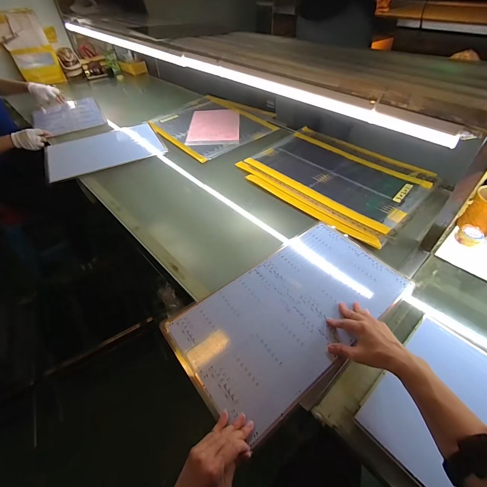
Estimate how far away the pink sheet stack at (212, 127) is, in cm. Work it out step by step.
Edges: (188, 129), (239, 126)
Real size ~ 22.4 cm
Size in the image = sqrt((239 - 188)**2 + (129 - 126)**2) = 51 px
Focal length ~ 270 px
Depth = focal length * real size / size in the image = 270 * 22.4 / 51 = 118.6 cm
